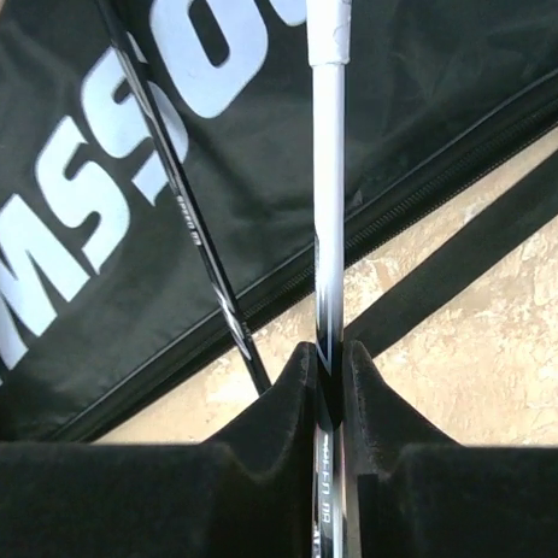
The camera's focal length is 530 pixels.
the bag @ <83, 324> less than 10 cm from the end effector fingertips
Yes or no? no
